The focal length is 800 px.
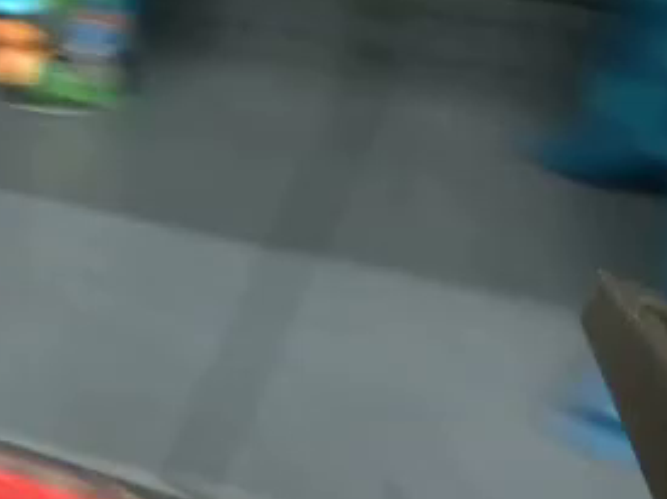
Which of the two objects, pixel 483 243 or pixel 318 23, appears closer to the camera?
pixel 483 243

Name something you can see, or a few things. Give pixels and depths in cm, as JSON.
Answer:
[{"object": "chips can", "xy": [40, 1], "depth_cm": 35.6}]

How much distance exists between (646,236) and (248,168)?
16.6 centimetres

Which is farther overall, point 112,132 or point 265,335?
point 112,132

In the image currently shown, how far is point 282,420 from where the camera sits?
0.25 meters

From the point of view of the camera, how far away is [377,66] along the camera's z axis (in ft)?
1.43

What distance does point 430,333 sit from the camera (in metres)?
0.29

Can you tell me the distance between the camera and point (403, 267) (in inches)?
12.34

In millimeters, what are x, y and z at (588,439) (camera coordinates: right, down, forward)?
(78, 59, 256)

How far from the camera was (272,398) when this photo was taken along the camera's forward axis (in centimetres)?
25.8

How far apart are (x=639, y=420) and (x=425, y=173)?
0.26 m

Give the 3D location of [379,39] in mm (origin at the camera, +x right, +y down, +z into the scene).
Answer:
(23, -111, 443)

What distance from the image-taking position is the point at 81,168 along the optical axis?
35.2 centimetres

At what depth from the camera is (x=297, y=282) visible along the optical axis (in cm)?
30.3

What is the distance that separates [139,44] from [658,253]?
28.0cm

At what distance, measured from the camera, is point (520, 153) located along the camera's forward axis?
38.0 centimetres

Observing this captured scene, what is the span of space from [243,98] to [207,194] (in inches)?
3.19

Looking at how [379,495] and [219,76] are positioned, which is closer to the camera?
[379,495]
